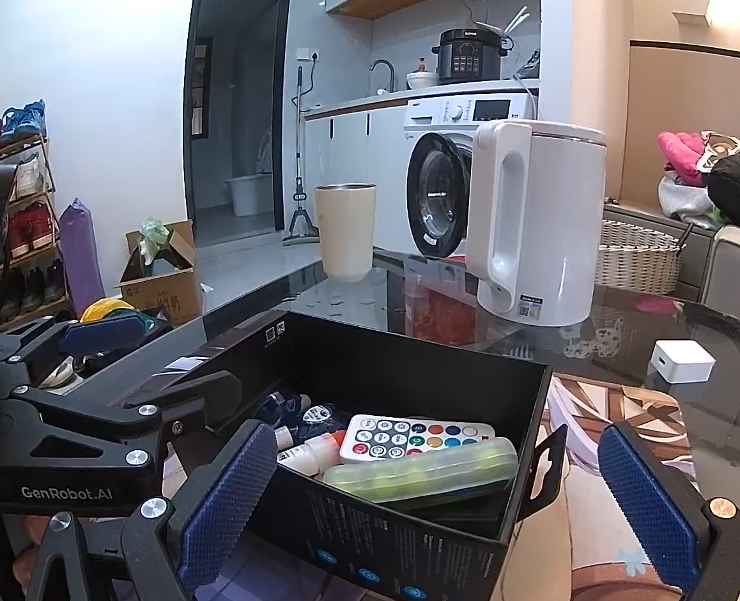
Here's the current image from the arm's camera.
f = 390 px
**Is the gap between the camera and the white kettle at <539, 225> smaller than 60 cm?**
Yes.

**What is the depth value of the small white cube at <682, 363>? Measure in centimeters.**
About 26.5 cm.

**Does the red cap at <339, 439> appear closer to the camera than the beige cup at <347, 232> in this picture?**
Yes.

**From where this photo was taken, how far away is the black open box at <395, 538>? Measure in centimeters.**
Somewhere near 11.6 cm.

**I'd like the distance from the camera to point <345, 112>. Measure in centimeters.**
205.5 cm, roughly.

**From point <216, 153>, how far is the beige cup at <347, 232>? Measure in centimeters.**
Looks like 438.1 cm.

